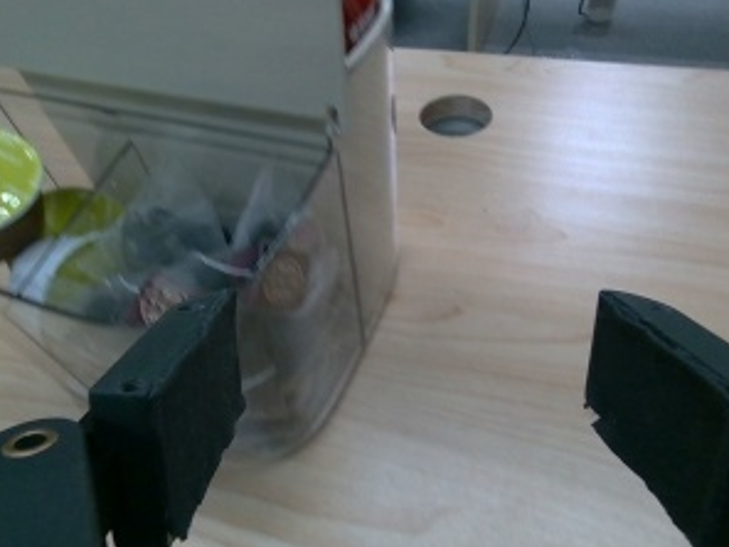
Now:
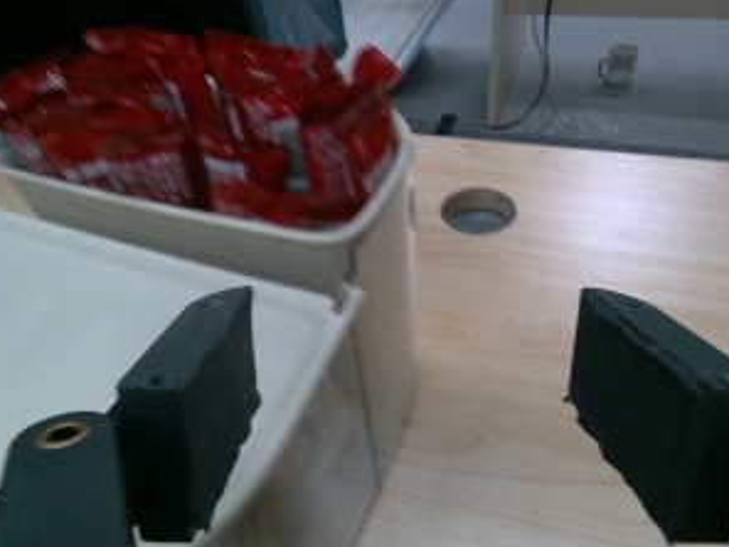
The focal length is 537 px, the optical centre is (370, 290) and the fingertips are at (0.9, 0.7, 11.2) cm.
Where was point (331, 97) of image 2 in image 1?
out of view
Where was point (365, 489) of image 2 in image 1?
[352, 351]
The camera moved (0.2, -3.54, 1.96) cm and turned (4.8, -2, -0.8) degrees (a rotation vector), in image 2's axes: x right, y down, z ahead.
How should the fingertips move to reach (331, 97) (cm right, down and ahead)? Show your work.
In image 1: out of view, so can't triangulate
Estimated depth ≈ 15.4 cm
Right of the camera = (x − centre x) × depth ÷ focal length = (331 − 370) × 15.4 ÷ 537 = -1.1 cm
Down from the camera = (y − centre y) × depth ÷ focal length = (97 − 290) × 15.4 ÷ 537 = -5.5 cm
Offset = (right, down, depth) − fingertips = (-1.1, -5.5, 15.4) − (0.9, 0.7, 11.2) = (-2.0, -6.2, 4.2) cm
Between the fingers? no
